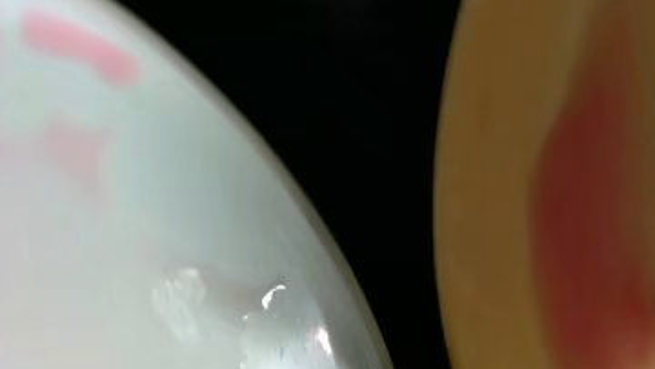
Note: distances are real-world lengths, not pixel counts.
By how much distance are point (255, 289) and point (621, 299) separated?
6.2cm

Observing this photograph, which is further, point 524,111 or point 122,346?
point 122,346

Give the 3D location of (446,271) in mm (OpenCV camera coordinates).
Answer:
(20, 14, 96)

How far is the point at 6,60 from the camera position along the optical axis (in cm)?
11.3

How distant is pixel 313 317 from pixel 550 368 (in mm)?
41

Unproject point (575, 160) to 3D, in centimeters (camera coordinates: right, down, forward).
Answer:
(3.9, -0.4, 8.8)

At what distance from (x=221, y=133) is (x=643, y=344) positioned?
0.08 metres

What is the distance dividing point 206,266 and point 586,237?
6.6 cm

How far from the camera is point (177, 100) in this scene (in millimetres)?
104

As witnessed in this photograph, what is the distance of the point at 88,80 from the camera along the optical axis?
109 millimetres

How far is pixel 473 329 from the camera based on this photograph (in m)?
0.10

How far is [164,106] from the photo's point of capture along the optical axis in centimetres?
10.5

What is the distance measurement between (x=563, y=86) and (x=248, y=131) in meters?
0.05

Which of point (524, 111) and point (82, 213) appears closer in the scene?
point (524, 111)

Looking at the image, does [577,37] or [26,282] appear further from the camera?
[26,282]

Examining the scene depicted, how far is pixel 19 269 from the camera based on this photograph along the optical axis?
0.398ft

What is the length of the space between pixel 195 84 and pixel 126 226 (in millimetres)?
30

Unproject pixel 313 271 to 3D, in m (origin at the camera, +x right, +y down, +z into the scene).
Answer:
(-0.002, 0.015, 0.100)

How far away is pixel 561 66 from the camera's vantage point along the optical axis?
85mm

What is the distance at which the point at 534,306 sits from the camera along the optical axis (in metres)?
0.09

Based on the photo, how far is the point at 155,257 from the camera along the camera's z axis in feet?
0.37
